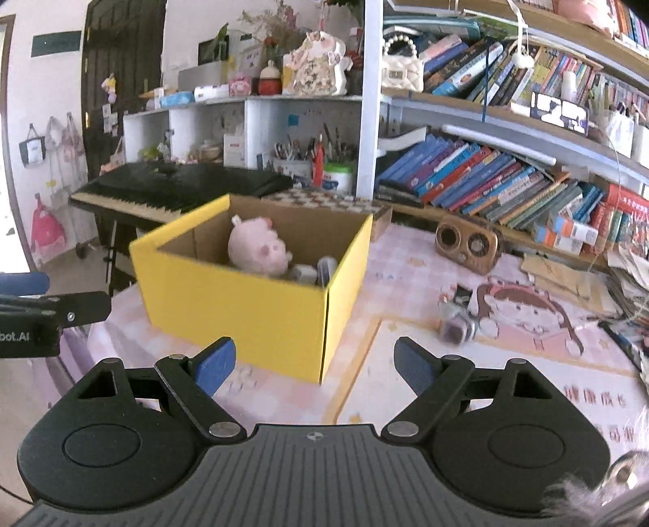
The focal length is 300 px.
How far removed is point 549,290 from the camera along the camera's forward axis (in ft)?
1.513

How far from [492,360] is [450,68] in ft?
2.104

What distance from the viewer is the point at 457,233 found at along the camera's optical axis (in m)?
0.523

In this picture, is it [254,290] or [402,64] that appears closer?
[254,290]

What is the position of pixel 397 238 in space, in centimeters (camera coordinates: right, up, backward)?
(18.4, 6.8, -63.8)

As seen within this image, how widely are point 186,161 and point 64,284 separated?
59.61 inches

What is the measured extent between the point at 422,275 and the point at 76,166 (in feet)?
8.371

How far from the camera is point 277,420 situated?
0.254m

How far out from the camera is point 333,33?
733 millimetres

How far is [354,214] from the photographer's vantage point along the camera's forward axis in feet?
1.343

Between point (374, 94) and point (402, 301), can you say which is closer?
point (402, 301)

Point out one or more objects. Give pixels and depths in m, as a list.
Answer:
- pink plush toy [257, 247]: 0.404 m
- yellow cardboard box [243, 312]: 0.275 m
- wooden radio-like speaker [466, 243]: 0.516 m

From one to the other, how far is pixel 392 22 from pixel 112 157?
1.923 m

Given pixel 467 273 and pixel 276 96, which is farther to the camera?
pixel 276 96

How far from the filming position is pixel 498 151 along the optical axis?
1.963ft

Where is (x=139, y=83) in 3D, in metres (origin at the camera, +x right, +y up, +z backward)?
(-0.984, 1.058, -1.276)

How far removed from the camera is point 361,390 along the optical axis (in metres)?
0.288

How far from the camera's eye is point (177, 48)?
1079 mm
